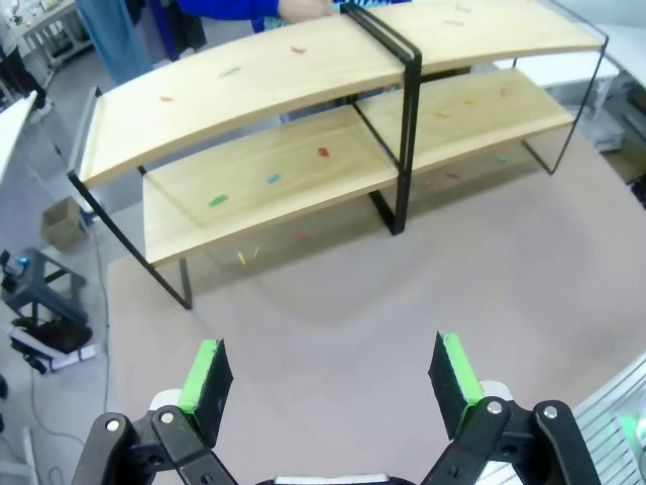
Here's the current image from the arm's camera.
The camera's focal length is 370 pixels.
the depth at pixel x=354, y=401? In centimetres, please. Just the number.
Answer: 52
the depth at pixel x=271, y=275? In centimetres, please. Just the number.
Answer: 65
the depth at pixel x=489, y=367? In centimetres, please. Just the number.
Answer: 52
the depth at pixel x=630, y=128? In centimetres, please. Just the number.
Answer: 194
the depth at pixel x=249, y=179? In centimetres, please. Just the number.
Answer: 56
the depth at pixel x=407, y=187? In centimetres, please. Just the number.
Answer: 55
